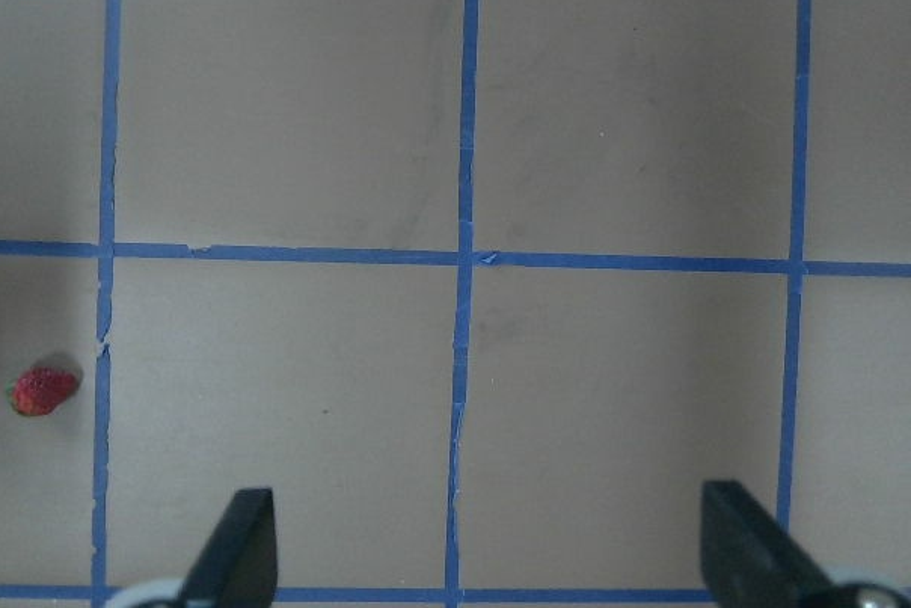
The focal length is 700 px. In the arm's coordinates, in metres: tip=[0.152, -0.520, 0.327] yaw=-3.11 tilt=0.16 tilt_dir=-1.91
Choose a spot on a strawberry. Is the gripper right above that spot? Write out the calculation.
Strawberry: pixel (41, 388)
Spot straight below the gripper: (427, 353)
Error right in the image ≈ -0.249 m
Error up in the image ≈ -0.013 m
Image right, in the arm's axes = (cos(yaw), sin(yaw)) = (cos(-3.11), sin(-3.11)) = (-1.000, -0.032)
Image up, in the arm's axes = (-sin(yaw), cos(yaw)) = (0.032, -1.000)
Move = error right · image right + error up · image up = -0.249 · (-1.000, -0.032) + (-0.013) · (0.032, -1.000) = (0.249, 0.021) m
New position = tip + move = (0.152, -0.520) + (0.249, 0.021) = (0.401, -0.499) m
Length of the move = √(0.249² + 0.021²) = 0.250 m
Lined up (within 0.02 m)? 0.250 ≥ 0.02, so no
